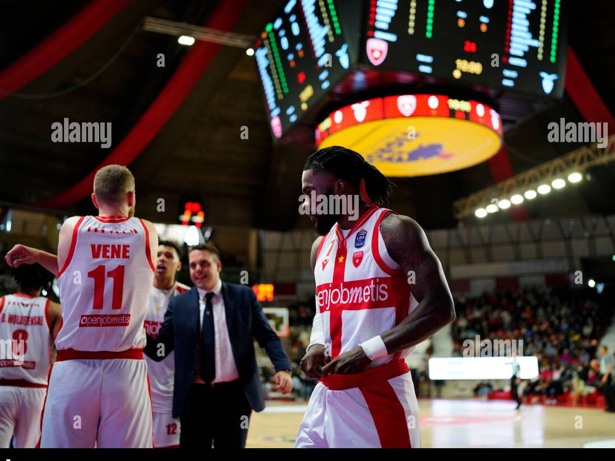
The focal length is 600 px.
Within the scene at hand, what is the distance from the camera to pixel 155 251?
310cm

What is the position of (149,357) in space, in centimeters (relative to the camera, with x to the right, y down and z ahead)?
(-113, 91, 437)

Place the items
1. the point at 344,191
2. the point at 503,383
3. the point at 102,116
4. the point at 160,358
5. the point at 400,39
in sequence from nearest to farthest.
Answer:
the point at 344,191 < the point at 160,358 < the point at 400,39 < the point at 102,116 < the point at 503,383

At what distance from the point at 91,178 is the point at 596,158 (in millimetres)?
12168

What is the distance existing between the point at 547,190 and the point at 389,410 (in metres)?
15.9

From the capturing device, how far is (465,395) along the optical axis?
19415mm

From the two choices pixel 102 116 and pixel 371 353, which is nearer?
pixel 371 353

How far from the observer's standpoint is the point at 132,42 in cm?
1399

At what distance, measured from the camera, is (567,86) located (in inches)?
451

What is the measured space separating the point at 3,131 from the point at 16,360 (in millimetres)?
13081

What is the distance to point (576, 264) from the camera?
24452mm

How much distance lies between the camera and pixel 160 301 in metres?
4.67

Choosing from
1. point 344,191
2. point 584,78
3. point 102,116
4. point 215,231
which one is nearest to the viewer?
point 344,191

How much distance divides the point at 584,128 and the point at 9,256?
15.1 meters

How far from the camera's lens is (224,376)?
3957 mm

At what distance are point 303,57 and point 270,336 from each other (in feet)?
16.6

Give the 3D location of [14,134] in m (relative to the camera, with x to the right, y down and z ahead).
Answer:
(-7.67, -2.52, 16.11)

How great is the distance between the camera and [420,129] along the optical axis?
8646 millimetres

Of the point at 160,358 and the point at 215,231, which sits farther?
the point at 215,231

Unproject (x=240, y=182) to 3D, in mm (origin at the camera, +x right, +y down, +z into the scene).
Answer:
(-2387, -1711, 21819)

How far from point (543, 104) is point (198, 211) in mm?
14697

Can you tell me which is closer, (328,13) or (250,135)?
(328,13)

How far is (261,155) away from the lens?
67.2 ft
